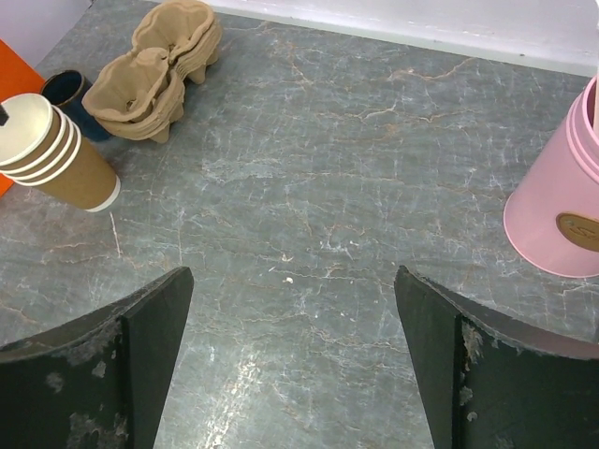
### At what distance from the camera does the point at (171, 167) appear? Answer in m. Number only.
0.474

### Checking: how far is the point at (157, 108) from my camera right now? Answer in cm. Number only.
43.7

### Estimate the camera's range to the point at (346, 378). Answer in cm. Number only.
32.8

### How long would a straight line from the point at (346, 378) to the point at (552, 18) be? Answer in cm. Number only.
45.2

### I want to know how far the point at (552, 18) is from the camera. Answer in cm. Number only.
40.9

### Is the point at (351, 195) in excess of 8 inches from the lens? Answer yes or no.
yes

